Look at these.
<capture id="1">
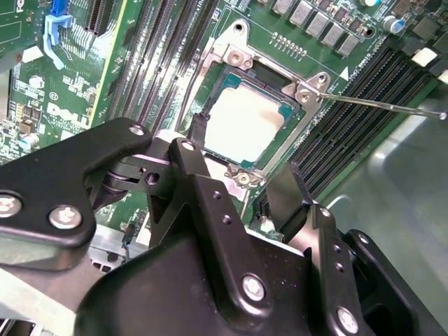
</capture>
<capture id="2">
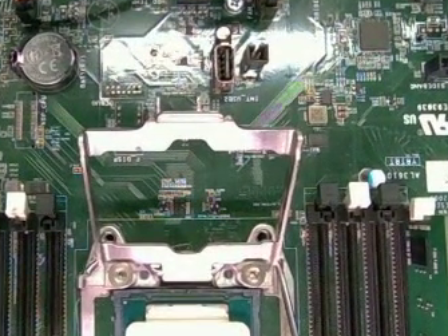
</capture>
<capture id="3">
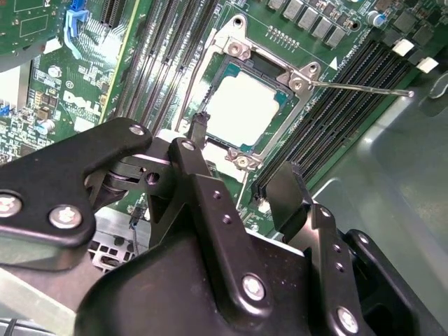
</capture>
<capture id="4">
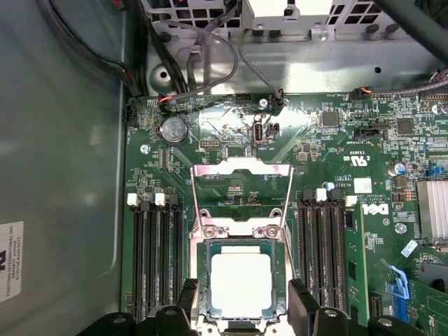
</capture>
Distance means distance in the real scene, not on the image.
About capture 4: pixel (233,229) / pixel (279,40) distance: 16.7 cm
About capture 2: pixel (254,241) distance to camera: 19.3 cm
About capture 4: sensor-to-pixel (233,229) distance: 20.4 cm
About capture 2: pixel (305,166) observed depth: 19.9 cm
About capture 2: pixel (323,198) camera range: 18.7 cm
